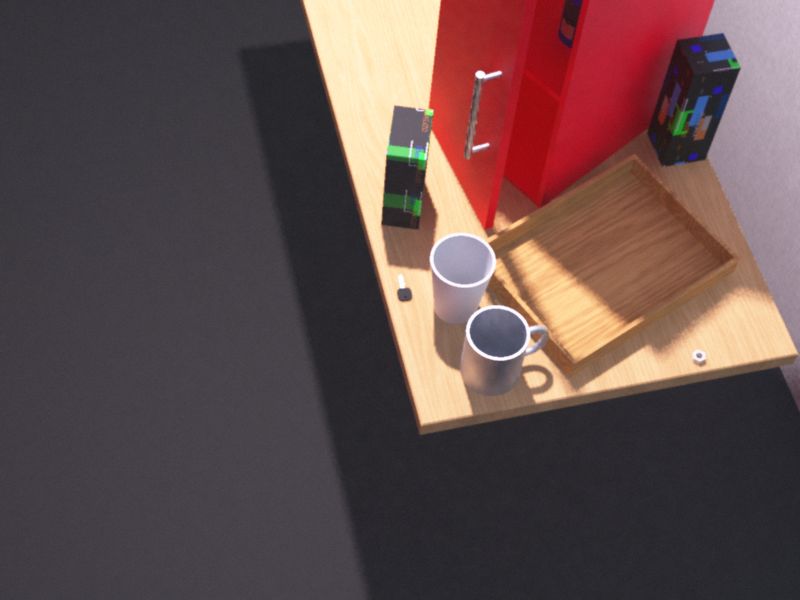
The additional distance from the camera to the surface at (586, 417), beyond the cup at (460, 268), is 2.5 feet.
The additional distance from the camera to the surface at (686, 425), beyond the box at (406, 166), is 2.6 feet.
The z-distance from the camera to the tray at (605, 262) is 6.4 feet.
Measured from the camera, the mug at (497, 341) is 6.1 feet away.
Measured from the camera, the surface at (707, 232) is 6.5 feet away.
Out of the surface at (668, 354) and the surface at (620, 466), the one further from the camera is the surface at (620, 466).
